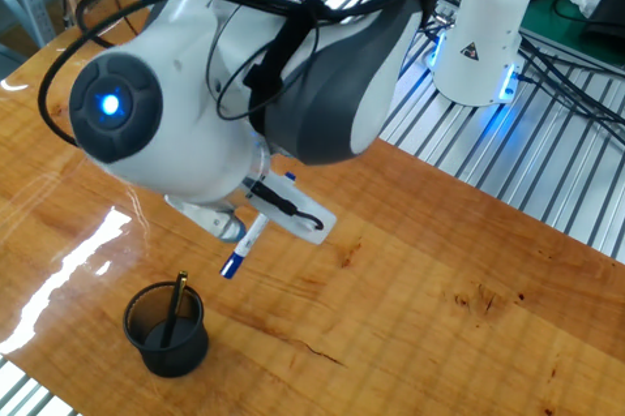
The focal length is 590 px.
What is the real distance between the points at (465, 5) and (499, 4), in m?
0.069
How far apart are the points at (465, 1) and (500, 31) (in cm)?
7.9
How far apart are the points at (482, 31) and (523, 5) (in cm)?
7.9
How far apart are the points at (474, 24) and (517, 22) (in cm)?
7.3
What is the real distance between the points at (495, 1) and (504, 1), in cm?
1.5
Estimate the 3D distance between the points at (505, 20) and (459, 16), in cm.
8.8
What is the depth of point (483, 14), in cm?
98.1
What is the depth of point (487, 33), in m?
1.005
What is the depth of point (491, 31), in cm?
100.1
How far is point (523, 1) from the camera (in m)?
0.970
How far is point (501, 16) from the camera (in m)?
0.975
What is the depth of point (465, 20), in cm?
101.7
